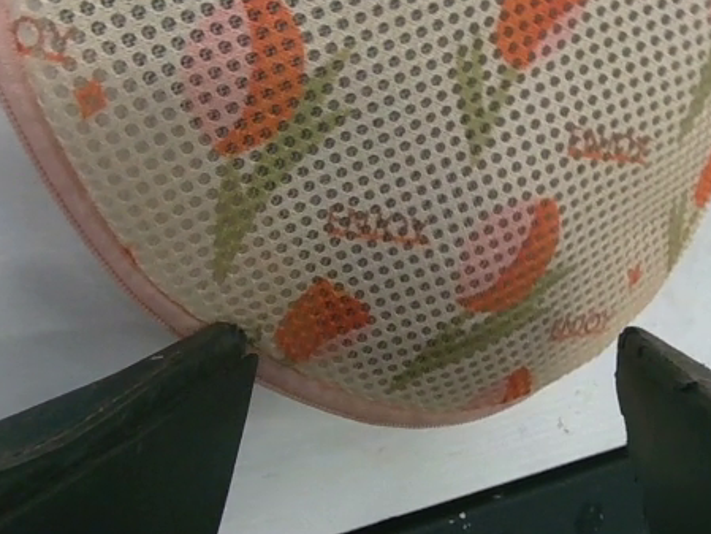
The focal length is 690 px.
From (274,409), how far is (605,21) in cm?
12.8

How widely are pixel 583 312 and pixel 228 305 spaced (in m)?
0.08

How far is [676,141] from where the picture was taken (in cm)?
15.2

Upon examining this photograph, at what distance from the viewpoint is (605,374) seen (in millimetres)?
240

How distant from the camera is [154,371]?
115mm

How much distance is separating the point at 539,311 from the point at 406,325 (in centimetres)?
3.1

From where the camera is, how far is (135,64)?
118 mm

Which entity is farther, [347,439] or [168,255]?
[347,439]

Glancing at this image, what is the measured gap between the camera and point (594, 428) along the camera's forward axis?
0.24m

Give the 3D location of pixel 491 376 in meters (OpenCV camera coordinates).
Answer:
(0.032, 0.026, 0.158)

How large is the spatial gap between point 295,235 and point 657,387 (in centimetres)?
7.1

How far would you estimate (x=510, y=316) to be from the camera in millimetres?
149

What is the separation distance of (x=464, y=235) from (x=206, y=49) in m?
0.06

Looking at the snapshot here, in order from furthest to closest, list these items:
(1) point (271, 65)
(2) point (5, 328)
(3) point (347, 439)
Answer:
(3) point (347, 439) > (2) point (5, 328) > (1) point (271, 65)

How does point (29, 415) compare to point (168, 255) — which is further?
point (168, 255)

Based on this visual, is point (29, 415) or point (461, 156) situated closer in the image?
point (29, 415)

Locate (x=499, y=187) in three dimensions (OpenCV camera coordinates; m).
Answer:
(0.030, -0.016, 0.137)

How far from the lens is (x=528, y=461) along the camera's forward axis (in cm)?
23.5

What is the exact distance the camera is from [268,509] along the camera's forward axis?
0.20m

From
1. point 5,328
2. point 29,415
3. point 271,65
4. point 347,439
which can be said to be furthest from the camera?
point 347,439

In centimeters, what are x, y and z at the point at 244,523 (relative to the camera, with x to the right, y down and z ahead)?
(-3.0, 7.1, 19.6)

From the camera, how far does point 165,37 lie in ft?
0.38
